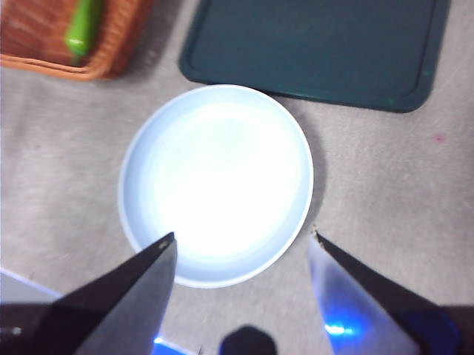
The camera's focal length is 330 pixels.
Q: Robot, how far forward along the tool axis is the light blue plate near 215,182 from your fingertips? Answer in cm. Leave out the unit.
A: 21.5
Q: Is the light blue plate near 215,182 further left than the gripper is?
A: yes
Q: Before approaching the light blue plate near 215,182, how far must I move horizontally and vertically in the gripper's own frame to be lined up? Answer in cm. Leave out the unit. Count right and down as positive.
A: -2.9, 5.8
